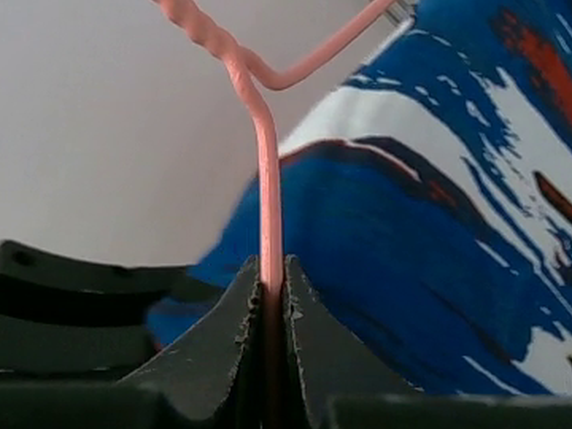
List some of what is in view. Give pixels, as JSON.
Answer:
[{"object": "pink hanger", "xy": [258, 97]}]

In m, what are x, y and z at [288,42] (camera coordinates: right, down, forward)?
(0.003, -0.199, 0.711)

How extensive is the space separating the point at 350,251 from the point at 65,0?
0.500 m

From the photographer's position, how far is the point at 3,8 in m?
0.537

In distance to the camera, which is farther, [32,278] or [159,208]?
[159,208]

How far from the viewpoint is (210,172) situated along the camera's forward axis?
69.1 cm

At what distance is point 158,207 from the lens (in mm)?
664

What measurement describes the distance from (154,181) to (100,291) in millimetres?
472

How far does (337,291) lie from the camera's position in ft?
0.528

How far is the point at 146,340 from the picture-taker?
183 mm

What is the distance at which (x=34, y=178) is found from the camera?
584mm

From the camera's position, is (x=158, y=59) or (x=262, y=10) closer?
(x=158, y=59)

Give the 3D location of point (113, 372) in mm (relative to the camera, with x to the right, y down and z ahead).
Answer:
(-46, 42, 169)

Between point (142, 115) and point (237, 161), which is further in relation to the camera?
point (237, 161)

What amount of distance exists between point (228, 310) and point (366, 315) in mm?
60

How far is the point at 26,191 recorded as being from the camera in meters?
0.583

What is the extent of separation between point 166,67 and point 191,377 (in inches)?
23.16

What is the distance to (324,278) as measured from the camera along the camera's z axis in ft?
0.528
